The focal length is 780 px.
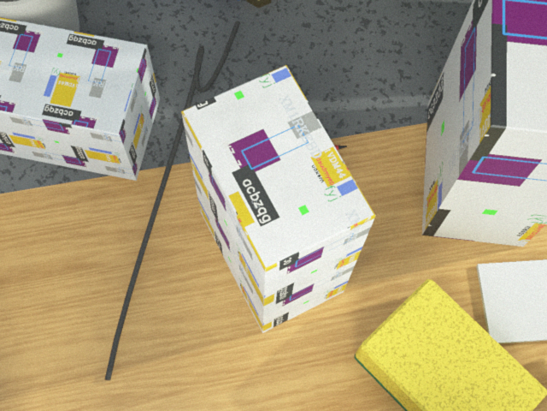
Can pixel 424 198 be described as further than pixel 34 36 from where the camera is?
Yes

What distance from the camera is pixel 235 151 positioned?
0.396m

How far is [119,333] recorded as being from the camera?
0.513 meters

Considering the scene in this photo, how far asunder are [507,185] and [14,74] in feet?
1.021

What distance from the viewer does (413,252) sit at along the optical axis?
0.540 meters

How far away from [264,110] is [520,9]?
144mm

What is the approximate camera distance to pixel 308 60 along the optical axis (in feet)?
1.943

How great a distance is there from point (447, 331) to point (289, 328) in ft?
0.341

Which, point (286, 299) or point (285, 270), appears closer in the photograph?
point (285, 270)

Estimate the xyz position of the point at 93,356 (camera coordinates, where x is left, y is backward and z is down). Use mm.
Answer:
(117, -511, 98)

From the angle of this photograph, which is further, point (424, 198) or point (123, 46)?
point (424, 198)

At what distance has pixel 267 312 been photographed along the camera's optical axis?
0.466 m

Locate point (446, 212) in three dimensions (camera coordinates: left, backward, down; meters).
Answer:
(-0.110, -0.499, 0.005)

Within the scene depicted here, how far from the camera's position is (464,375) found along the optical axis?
0.472m

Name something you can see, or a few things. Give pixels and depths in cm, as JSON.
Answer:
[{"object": "sponge", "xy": [444, 360], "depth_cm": 47.5}]

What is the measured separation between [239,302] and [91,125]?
0.151m

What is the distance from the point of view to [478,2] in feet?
1.459

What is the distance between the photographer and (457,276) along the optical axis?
535 millimetres
